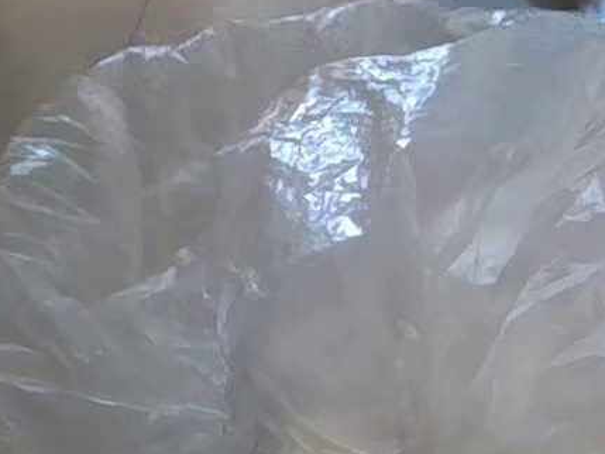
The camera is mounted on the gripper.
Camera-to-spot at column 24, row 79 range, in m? 1.45
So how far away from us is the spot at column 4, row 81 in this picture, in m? 1.45
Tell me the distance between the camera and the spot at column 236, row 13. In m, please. 1.55
